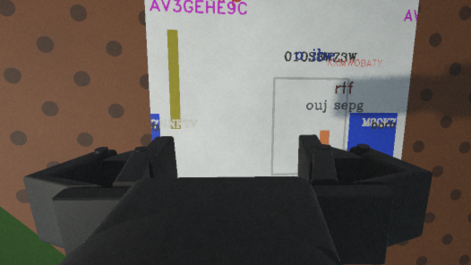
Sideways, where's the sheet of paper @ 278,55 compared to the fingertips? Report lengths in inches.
1.0 inches to the right
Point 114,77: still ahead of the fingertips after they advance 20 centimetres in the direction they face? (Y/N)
N
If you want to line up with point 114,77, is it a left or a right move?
left
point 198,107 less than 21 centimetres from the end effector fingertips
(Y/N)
Y
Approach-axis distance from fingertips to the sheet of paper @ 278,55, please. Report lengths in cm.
10.3 centimetres
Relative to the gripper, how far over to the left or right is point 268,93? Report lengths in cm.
1.8 centimetres to the right
